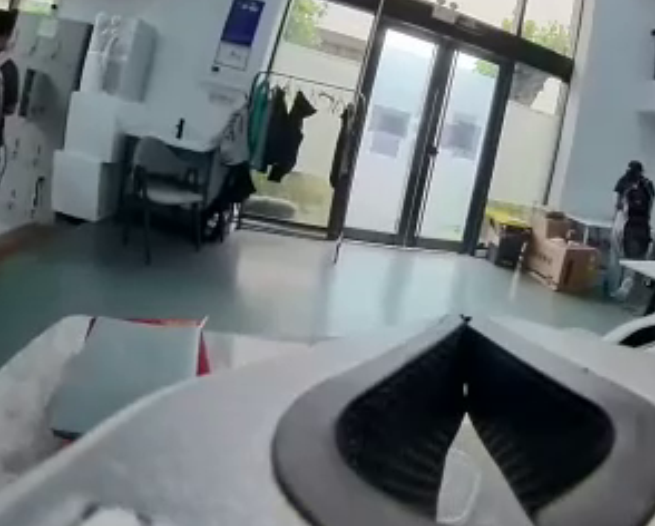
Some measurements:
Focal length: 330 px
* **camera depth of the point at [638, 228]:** 2.3 metres
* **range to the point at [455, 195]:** 3.5 metres
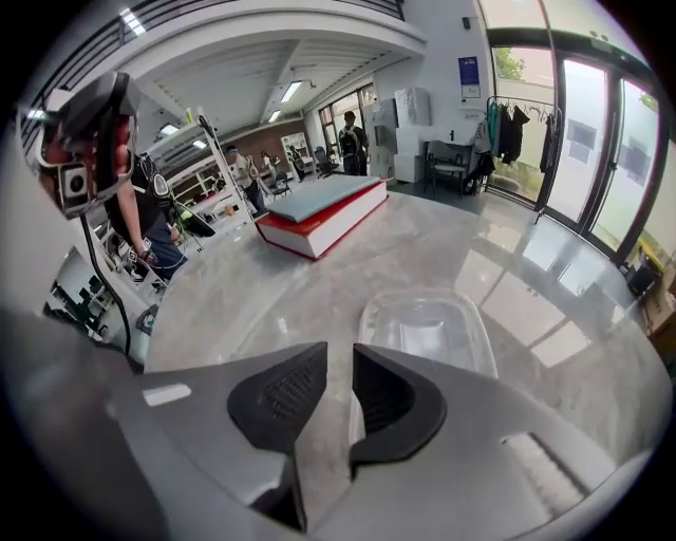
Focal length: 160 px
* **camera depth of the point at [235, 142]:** 3.8 metres
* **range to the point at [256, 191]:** 2.1 metres
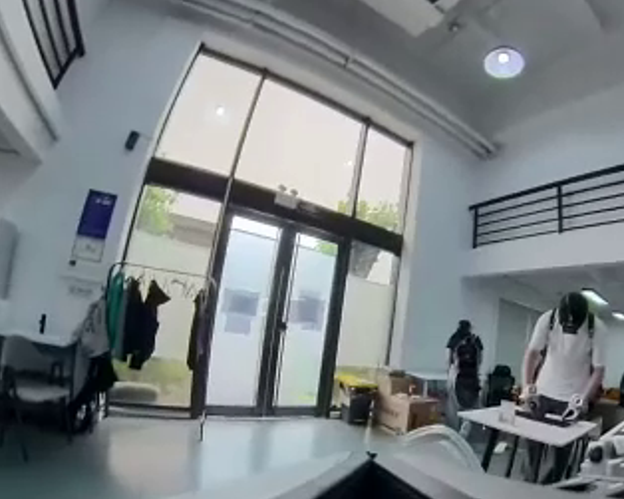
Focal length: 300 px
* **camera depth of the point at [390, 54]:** 4.3 metres
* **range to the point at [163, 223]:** 3.2 metres
